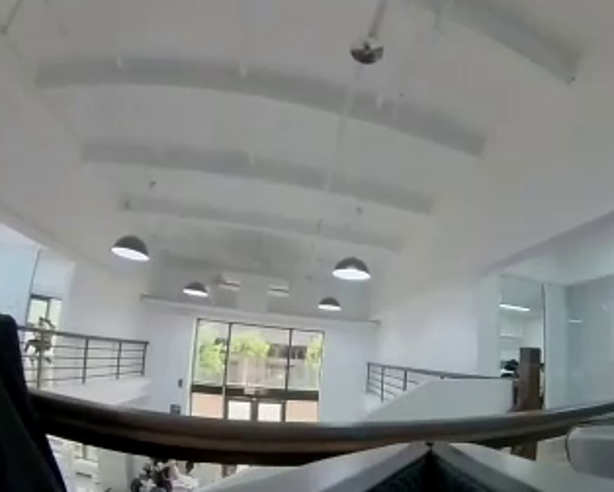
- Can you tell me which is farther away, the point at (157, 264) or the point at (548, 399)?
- The more distant is the point at (157, 264).
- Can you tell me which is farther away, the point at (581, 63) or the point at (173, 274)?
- The more distant is the point at (173, 274).
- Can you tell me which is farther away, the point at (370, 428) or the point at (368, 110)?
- The more distant is the point at (368, 110).
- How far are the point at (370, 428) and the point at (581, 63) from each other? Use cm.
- roughly 311 centimeters
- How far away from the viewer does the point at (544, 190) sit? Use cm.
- Roughly 197 centimeters.
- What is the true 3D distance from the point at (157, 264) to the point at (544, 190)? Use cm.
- The distance is about 732 centimeters.
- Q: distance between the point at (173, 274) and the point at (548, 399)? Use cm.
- 757 centimeters
